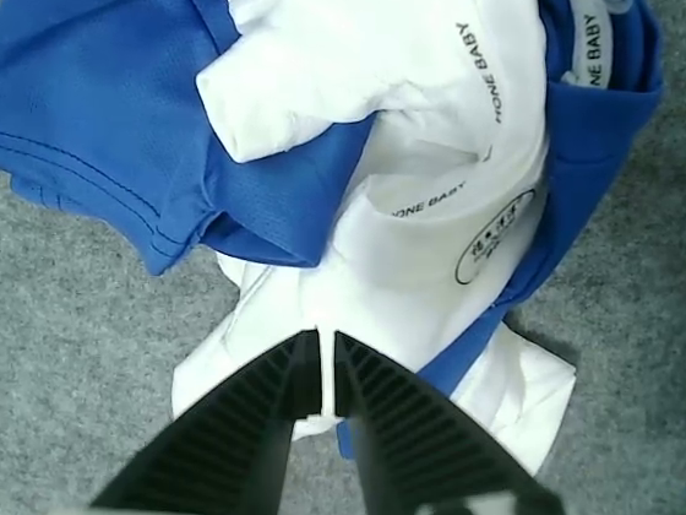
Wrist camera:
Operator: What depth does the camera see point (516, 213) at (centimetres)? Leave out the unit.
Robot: 15.1
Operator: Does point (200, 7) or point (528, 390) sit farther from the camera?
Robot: point (528, 390)
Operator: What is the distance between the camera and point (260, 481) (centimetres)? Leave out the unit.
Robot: 9.2
